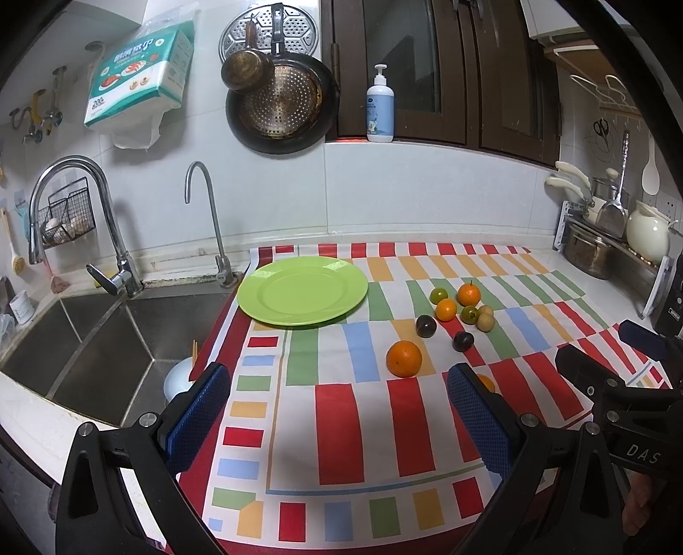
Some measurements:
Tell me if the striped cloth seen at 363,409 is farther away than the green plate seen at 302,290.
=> No.
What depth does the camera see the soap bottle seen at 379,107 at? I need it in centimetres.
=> Approximately 45.5 cm.
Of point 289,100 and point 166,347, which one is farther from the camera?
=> Point 166,347 is more distant.
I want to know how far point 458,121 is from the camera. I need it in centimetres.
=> 52.5 cm.
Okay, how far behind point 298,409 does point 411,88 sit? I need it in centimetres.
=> Something like 23.9 cm.
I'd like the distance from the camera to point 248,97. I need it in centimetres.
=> Around 38.3 cm.
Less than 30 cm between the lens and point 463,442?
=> Yes.
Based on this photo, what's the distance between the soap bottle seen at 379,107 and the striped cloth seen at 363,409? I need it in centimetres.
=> I'd say 55.4 cm.
